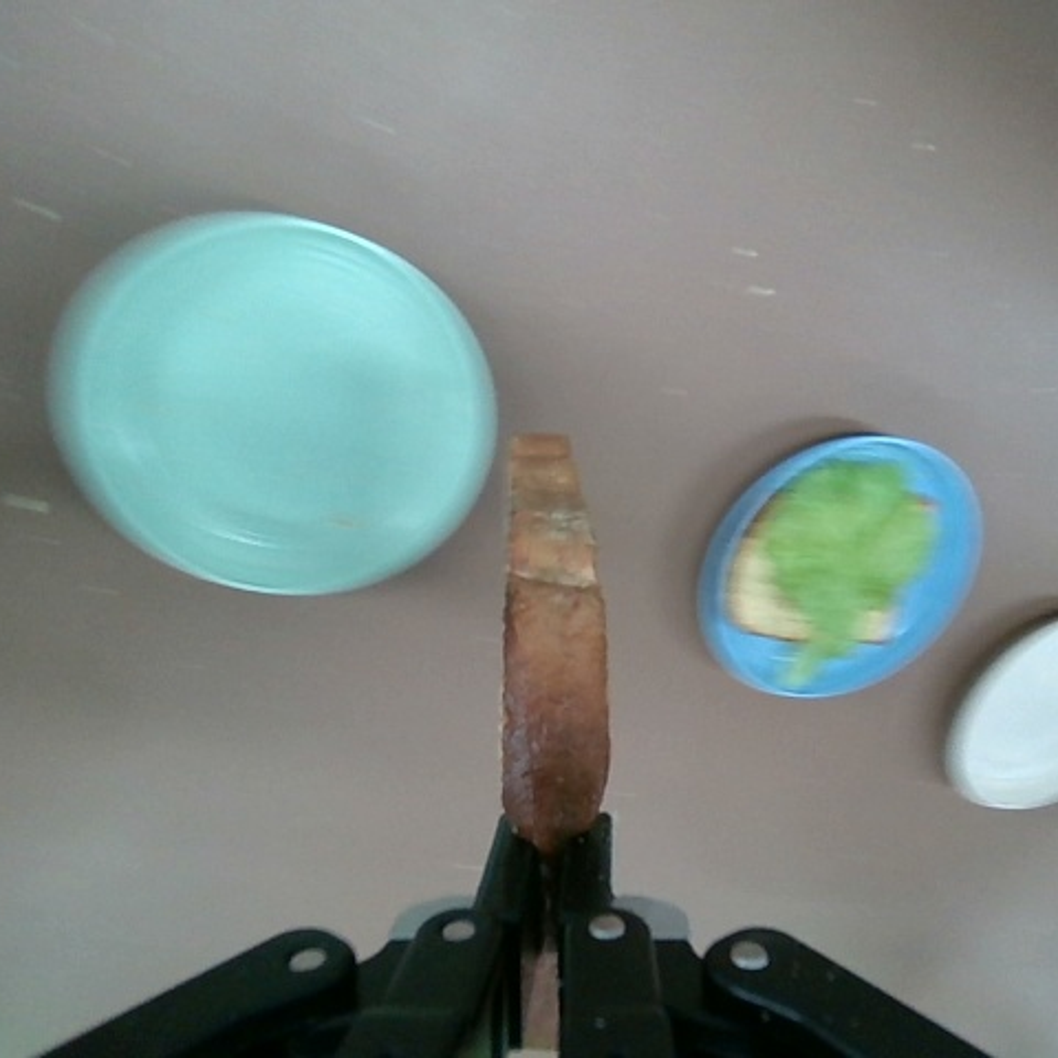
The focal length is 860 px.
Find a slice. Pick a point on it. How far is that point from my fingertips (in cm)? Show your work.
Where the fingertips would meet: at (553, 861), depth ≈ 16.4 cm
Slice: at (556, 662), depth ≈ 13.8 cm
Forward = object depth - fingertip depth = 13.8 - 16.4 = -2.6 cm
Right of the fingertips ≈ 0.2 cm
Down from the fingertips ≈ -4.2 cm
Distance = sqrt(forward^2 + right^2 + down^2) = sqrt((-2.6)^2 + 0.2^2 + (-4.2)^2) = 4.9 cm
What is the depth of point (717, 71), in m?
0.430
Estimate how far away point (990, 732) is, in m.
0.662
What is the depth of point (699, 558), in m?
0.538
